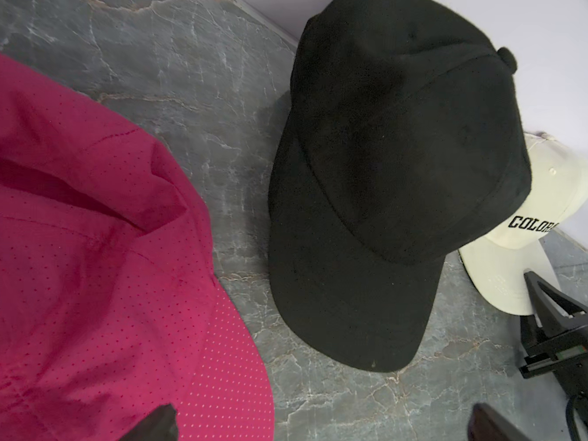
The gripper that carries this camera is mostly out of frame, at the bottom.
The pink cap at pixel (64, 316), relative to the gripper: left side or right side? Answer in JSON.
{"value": "left"}
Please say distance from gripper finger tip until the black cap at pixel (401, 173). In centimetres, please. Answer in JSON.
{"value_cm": 13.6}
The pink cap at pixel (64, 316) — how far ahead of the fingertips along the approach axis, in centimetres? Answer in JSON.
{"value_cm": 4.8}
